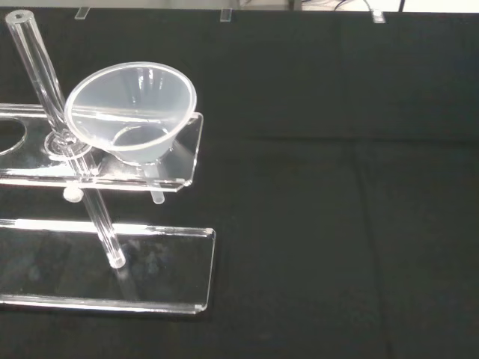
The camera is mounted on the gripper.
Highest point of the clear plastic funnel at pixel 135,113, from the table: 22.6 cm
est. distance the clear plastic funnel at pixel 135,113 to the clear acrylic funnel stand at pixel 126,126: 1.6 cm
